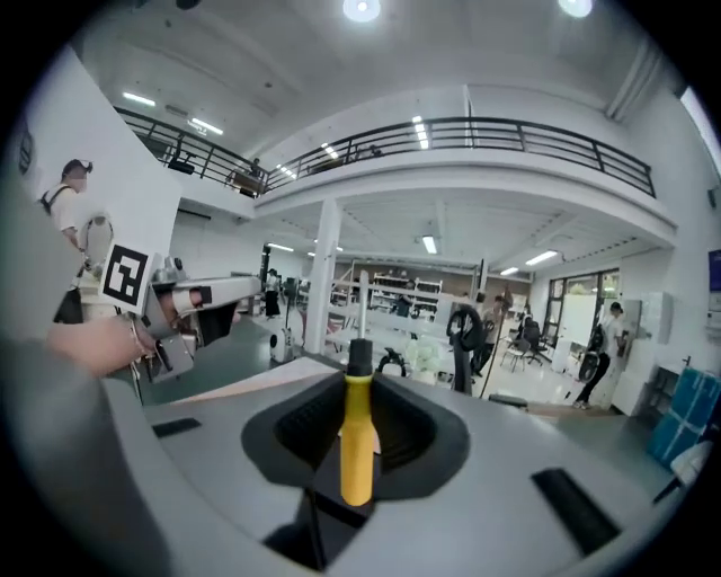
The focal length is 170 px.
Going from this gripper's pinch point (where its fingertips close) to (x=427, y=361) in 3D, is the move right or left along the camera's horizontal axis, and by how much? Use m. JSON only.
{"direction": "right", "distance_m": 0.204}

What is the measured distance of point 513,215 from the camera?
7.149 ft

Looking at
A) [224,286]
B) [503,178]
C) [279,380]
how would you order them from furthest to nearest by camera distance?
[503,178] > [279,380] > [224,286]

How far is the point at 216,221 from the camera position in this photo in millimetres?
3559

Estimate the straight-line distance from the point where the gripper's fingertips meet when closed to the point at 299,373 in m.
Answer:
0.772

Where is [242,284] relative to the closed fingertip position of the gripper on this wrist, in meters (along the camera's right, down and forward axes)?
(-0.161, -0.061, 0.100)

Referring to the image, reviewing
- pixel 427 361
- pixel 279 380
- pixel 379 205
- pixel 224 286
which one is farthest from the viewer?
pixel 379 205

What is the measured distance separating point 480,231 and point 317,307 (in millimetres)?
3612

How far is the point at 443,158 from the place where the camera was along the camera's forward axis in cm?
158.8

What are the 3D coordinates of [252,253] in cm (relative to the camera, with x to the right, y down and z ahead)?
(-355.7, -118.9, 482.2)

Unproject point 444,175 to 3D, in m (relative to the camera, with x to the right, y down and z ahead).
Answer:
(0.957, -1.364, 1.680)

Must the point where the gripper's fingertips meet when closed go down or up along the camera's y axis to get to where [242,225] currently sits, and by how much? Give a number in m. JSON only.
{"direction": "up", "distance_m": 1.969}

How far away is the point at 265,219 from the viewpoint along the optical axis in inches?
142.70

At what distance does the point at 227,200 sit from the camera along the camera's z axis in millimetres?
2861

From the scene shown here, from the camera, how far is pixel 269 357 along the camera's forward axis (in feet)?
7.637

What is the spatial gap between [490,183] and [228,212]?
4785 mm

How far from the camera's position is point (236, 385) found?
518 millimetres

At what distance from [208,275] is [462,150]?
6.001 m

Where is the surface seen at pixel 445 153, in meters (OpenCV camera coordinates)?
(0.966, -1.612, 1.573)

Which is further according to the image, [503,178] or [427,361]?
[503,178]

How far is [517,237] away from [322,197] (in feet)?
12.987

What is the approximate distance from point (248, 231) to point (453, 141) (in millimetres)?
5552

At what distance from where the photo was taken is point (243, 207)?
326.7cm

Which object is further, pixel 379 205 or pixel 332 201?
pixel 379 205

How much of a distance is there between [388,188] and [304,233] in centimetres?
384.1

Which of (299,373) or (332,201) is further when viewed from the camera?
(332,201)

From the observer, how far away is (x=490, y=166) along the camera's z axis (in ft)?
4.632
